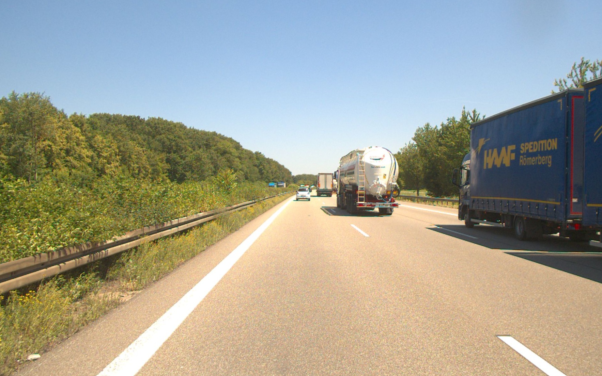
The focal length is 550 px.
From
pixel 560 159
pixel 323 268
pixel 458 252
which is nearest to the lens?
pixel 323 268

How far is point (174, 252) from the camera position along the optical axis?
1120 centimetres

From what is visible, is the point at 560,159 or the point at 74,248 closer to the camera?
the point at 74,248

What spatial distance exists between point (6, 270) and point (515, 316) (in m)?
5.64

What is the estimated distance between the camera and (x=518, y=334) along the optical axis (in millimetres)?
5810

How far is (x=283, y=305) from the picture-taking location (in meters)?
7.20

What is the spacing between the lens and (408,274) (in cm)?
966

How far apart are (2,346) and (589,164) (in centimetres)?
1245

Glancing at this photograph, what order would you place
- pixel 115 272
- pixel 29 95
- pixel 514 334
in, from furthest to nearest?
pixel 29 95
pixel 115 272
pixel 514 334

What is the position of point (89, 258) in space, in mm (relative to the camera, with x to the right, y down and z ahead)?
(-2917, 921, 7664)

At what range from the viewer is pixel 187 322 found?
622cm

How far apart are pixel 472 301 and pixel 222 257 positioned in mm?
6042

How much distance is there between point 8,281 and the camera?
564cm

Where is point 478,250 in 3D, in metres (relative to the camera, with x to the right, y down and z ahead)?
(4.43, 1.50, 13.62)

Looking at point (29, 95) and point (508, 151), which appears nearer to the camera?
point (508, 151)

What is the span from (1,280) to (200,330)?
203cm

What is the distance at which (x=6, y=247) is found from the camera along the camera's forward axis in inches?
231

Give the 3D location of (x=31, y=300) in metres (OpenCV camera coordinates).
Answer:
(-2.74, 1.09, 5.67)

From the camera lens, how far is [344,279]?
9221 millimetres

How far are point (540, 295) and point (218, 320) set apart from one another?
15.4ft

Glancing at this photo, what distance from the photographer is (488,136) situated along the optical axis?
64.2ft

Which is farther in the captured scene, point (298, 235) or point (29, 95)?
point (29, 95)

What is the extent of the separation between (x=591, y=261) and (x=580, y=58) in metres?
28.2
